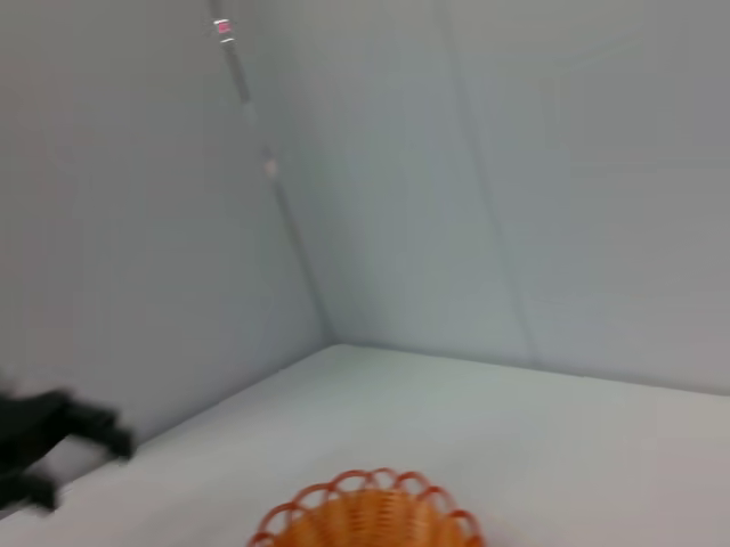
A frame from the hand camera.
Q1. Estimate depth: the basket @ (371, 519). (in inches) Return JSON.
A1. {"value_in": 19.2}

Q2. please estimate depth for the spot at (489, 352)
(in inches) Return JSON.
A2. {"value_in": 29.7}

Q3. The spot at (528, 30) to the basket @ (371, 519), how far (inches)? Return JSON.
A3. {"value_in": 15.6}

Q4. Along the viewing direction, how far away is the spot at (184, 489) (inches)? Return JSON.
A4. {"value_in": 27.8}

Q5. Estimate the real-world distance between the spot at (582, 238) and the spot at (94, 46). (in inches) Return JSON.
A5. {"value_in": 24.8}

